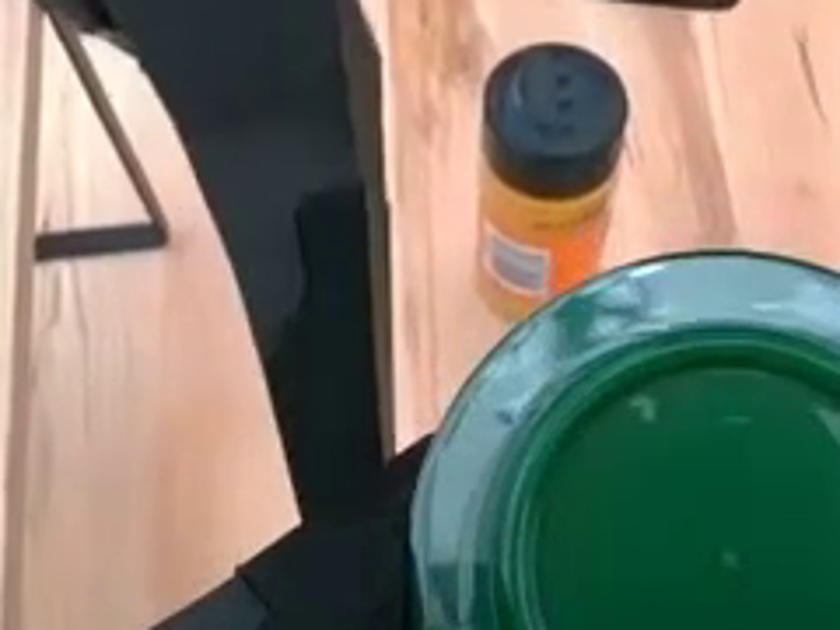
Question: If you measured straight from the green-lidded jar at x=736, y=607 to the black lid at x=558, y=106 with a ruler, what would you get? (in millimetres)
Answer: 278 millimeters

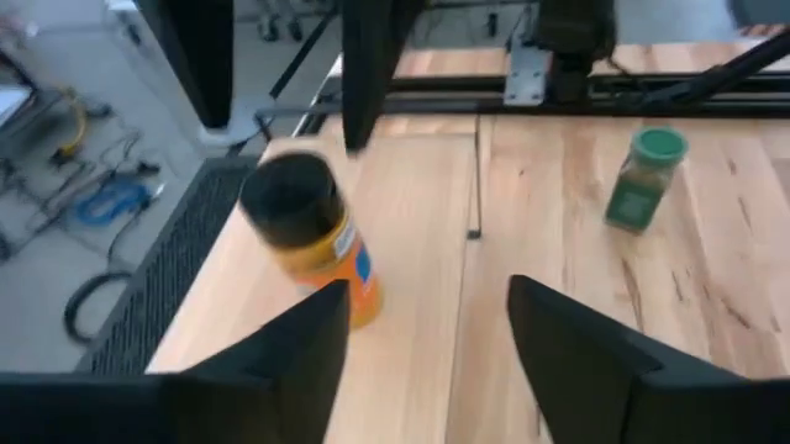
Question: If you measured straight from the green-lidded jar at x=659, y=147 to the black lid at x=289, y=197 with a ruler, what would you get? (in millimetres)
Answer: 341 millimeters

